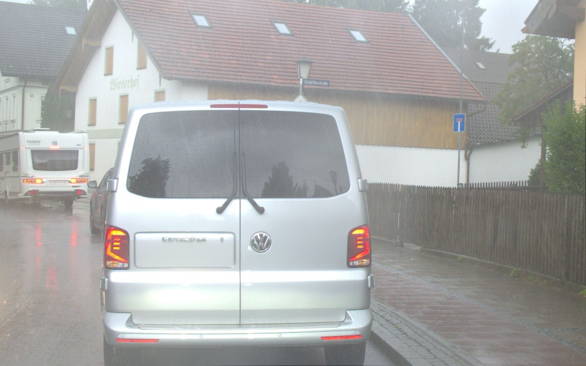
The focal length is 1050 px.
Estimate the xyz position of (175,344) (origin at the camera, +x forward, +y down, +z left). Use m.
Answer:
(6.47, 1.01, 0.71)

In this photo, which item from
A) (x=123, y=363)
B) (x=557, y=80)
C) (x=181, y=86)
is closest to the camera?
(x=123, y=363)

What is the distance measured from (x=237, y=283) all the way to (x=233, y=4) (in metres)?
41.8

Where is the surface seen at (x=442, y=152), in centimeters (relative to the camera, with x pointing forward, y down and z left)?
(4588, -115, -664)

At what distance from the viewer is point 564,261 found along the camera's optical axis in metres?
12.3

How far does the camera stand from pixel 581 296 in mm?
11727

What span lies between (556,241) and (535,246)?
592 millimetres

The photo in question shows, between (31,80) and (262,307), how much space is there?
60.7 metres

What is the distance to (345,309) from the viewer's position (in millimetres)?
6657

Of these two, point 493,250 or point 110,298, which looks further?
point 493,250

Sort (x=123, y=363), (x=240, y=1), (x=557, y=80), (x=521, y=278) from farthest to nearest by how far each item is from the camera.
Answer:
1. (x=240, y=1)
2. (x=557, y=80)
3. (x=521, y=278)
4. (x=123, y=363)

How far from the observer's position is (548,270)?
1281 centimetres

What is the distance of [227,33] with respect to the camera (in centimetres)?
4471

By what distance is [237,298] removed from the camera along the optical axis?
6.63 meters

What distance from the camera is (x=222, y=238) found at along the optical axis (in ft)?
22.2

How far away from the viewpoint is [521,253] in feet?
44.3

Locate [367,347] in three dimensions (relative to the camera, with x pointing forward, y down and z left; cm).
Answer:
(669, 107, -49)

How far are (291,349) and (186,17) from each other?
130 ft

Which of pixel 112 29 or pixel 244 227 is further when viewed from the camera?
pixel 112 29

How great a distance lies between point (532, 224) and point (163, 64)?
104ft

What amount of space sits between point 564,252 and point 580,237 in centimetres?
46

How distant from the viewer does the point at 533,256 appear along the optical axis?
1329 centimetres

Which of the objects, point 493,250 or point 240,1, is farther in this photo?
point 240,1
